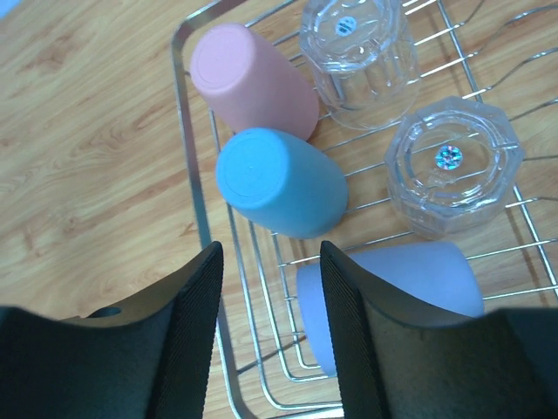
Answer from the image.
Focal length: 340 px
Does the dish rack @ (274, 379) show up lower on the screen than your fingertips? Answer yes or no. Yes.
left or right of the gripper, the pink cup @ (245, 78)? Should be left.
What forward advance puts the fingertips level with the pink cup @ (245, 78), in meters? Looks like 0.123 m.
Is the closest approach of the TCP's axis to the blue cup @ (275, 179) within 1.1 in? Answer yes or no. Yes.
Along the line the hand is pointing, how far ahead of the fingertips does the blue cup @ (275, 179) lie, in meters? Around 0.060 m to go.
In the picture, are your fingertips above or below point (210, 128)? In the picture, the fingertips are below point (210, 128).
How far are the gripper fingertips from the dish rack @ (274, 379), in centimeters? 22.0 cm from the fingertips.
